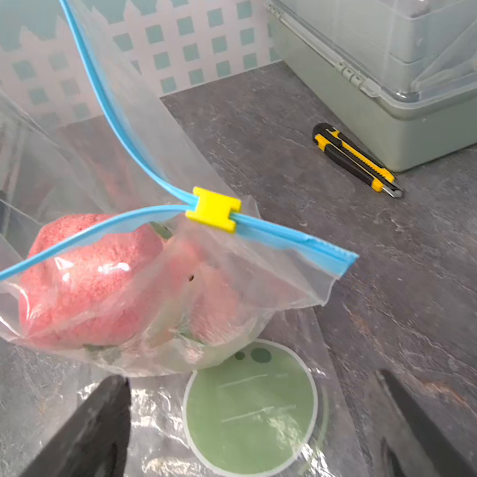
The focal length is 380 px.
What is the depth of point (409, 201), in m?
0.46
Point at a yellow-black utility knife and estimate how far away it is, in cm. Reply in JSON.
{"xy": [336, 145], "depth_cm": 52.4}
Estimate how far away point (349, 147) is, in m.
0.52
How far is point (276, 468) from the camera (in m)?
0.29
